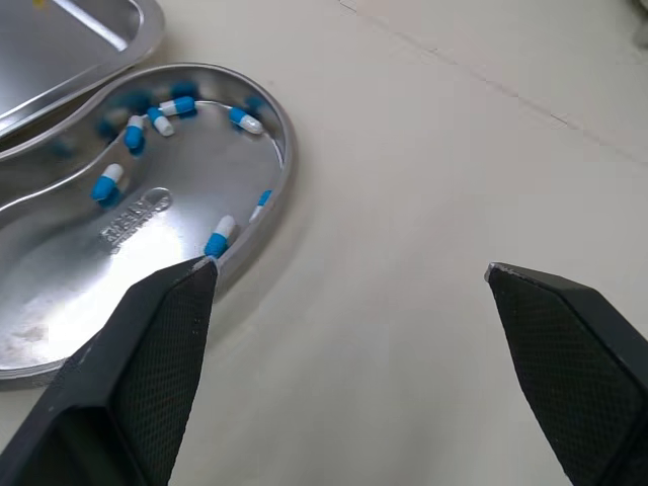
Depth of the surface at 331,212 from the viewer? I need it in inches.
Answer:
7.7 inches.
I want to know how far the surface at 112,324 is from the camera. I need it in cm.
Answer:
6.4 centimetres.
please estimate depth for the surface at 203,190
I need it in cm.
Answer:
19.9 centimetres.
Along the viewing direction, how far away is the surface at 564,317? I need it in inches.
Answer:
2.8 inches.
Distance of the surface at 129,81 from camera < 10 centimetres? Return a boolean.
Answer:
False
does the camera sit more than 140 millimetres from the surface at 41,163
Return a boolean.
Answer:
True
